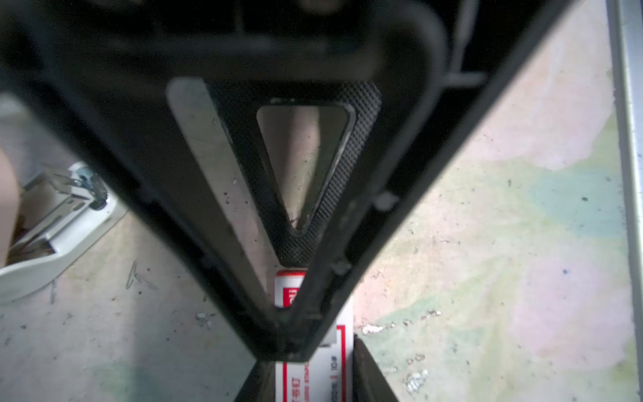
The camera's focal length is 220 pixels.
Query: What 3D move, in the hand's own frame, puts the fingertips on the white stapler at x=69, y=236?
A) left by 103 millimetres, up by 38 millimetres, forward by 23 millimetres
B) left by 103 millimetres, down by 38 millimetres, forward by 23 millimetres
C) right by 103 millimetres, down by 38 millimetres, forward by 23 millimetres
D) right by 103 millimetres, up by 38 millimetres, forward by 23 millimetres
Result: A) left by 103 millimetres, up by 38 millimetres, forward by 23 millimetres
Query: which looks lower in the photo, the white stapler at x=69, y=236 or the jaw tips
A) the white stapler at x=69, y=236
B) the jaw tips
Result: B) the jaw tips
